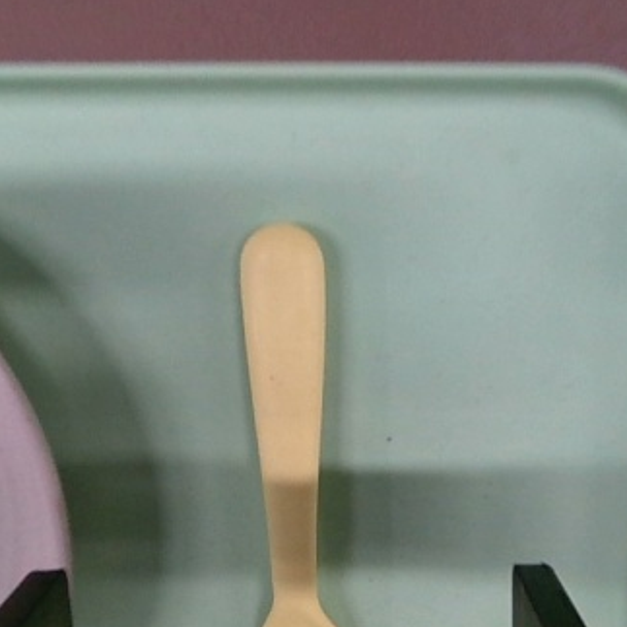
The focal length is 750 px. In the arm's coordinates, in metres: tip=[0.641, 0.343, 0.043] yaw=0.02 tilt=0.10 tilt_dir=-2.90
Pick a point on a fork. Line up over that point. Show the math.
Fork: at (292, 478)
Going straight down, the gripper lands at: (314, 509)
Gap right in the image ≈ -0.006 m
Gap up in the image ≈ 0.009 m
Image right, in the arm's axes = (cos(yaw), sin(yaw)) = (cos(0.02), sin(0.02)) = (1.000, 0.020)
Image up, in the arm's axes = (-sin(yaw), cos(yaw)) = (-0.020, 1.000)
Move = gap right * image right + gap up * image up = -0.006 * (1.000, 0.020) + 0.009 * (-0.020, 1.000) = (-0.006, 0.009) m
New position = tip + move = (0.641, 0.343) + (-0.006, 0.009) = (0.635, 0.352) m
Distance to move = sqrt((-0.006)^2 + 0.009^2) = 0.011 m
Lined up before the move (within 0.02 m)? 0.011 < 0.02, so yes
